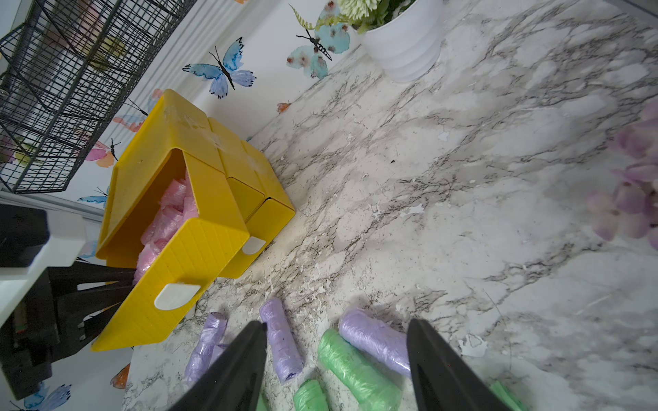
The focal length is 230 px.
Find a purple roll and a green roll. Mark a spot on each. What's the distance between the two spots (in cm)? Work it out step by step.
Purple roll: at (366, 333), depth ~ 26.9 cm
Green roll: at (307, 397), depth ~ 28.5 cm
Difference across the image ~ 10.9 cm
Depth difference = 28.5 - 26.9 = 1.6 cm
Total distance = sqrt(difference across the image**2 + depth difference**2) = sqrt(10.9**2 + 1.6**2) = 11.0 cm
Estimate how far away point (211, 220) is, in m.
0.23
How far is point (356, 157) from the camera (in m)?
0.41
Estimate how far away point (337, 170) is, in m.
0.43
